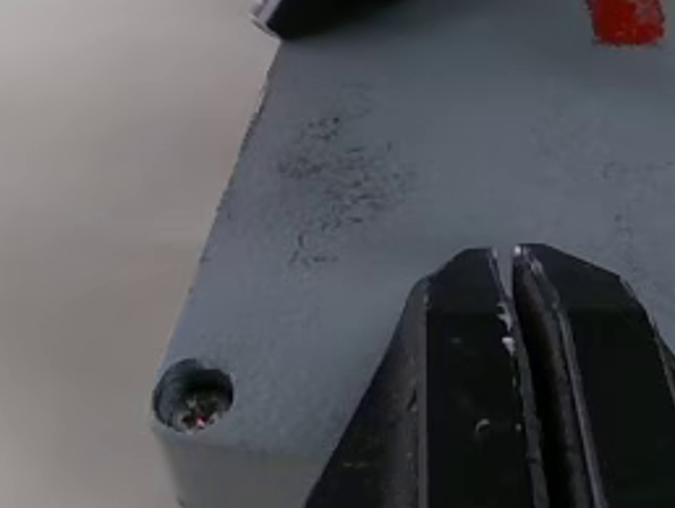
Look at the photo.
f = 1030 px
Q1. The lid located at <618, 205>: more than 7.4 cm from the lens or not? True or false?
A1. True.

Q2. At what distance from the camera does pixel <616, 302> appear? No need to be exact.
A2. I'd say 9 cm.

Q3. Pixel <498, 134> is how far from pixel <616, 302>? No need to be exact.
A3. Approximately 3 cm.

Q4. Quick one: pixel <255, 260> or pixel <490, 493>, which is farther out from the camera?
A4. Pixel <255, 260>.

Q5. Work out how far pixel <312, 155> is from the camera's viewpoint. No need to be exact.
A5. Depth: 12 cm.

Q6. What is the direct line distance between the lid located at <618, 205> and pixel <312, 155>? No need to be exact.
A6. I'd say 3 cm.

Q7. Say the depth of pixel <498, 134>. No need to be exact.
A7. 12 cm from the camera.

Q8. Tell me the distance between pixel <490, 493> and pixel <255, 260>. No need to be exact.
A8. They're about 5 cm apart.

